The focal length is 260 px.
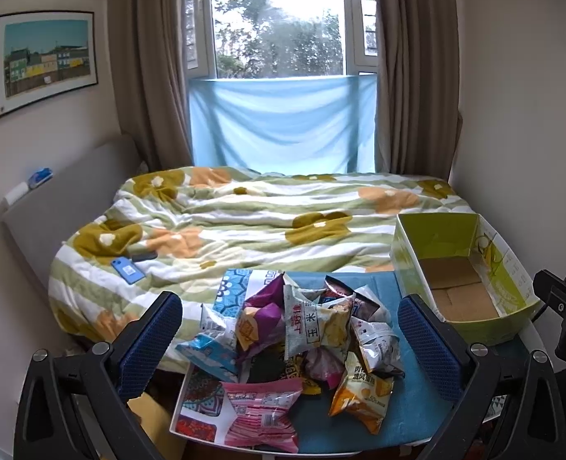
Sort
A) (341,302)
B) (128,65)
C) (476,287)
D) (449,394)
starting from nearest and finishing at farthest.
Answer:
(449,394) → (341,302) → (476,287) → (128,65)

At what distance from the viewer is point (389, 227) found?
98.9cm

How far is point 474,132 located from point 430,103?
0.330 m

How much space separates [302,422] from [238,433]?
0.326 ft

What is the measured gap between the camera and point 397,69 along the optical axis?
3.684 feet

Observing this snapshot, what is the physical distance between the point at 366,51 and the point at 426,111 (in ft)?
1.767

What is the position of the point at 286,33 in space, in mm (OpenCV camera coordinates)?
(12, -1226, 1251)

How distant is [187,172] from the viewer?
131.8 centimetres

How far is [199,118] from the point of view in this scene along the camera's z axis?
4.985ft

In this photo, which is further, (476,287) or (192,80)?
(192,80)

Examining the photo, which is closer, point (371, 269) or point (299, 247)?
point (371, 269)

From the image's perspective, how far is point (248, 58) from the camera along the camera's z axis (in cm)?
134.7

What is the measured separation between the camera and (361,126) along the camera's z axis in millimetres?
1514

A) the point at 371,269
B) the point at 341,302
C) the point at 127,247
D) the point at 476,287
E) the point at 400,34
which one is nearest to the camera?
the point at 341,302

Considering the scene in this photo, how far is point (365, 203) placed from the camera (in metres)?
1.109

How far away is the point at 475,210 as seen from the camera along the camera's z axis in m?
1.125

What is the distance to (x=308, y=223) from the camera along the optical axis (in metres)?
1.061

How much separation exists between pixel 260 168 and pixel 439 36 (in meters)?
1.484

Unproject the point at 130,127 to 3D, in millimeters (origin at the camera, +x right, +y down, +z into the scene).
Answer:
(-1005, -661, 1363)

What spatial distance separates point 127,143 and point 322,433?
5.659ft

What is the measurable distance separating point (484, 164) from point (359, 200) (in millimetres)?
752

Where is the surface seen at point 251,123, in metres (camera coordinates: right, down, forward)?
(-0.205, -0.673, 1.524)
